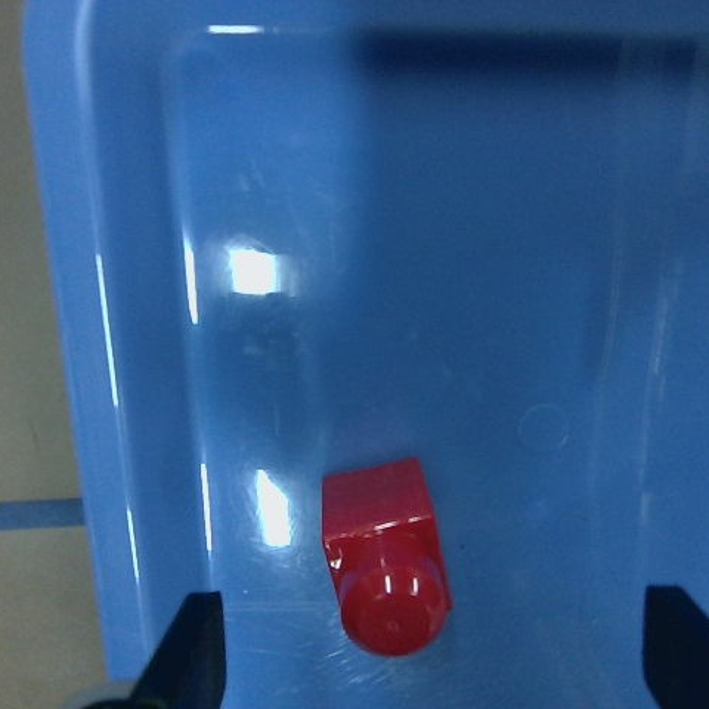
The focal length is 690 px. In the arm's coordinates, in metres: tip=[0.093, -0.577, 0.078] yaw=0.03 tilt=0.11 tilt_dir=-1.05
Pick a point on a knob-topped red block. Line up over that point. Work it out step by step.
Knob-topped red block: pixel (380, 528)
Where the gripper would land: (423, 578)
Error right in the picture ~ -0.010 m
Error up in the picture ~ 0.007 m
Picture right, in the arm's axes = (cos(yaw), sin(yaw)) = (cos(0.03), sin(0.03)) = (1.000, 0.030)
Picture up, in the arm's axes = (-sin(yaw), cos(yaw)) = (-0.030, 1.000)
Move = error right * picture right + error up * picture up = -0.010 * (1.000, 0.030) + 0.007 * (-0.030, 1.000) = (-0.010, 0.007) m
Goal = tip + move = (0.093, -0.577) + (-0.010, 0.007) = (0.083, -0.570) m
Distance to move = sqrt((-0.010)**2 + 0.007**2) = 0.012 m
Lined up to begin with (within 0.02 m)? 0.012 < 0.02, so yes
